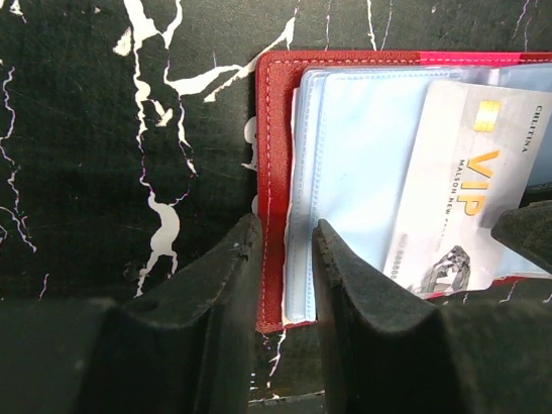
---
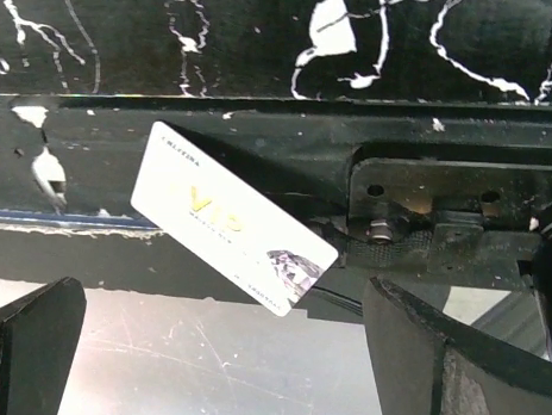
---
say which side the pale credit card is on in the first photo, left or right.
right
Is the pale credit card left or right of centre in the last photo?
left
